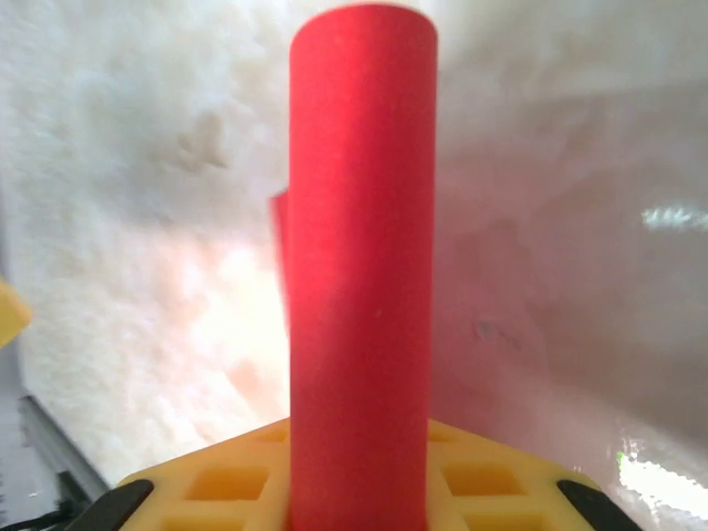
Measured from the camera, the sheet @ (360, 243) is 48 mm away.
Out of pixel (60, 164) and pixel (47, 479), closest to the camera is pixel (60, 164).
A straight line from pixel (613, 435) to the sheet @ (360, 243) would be 92 mm long.
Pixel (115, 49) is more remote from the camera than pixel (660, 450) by 158 mm.
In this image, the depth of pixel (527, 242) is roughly 110 mm.
